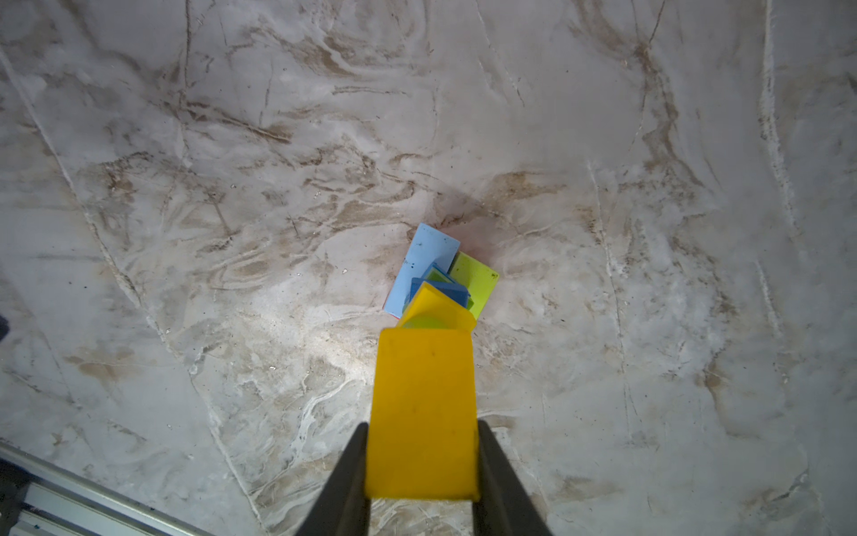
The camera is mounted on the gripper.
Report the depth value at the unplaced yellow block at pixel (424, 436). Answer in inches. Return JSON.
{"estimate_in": 3.2}
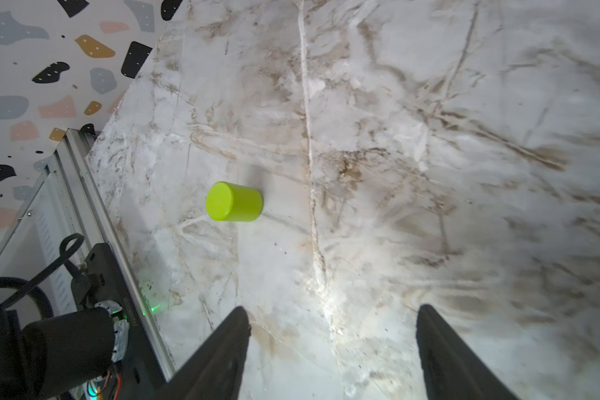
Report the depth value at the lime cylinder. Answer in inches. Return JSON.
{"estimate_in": 7.7}
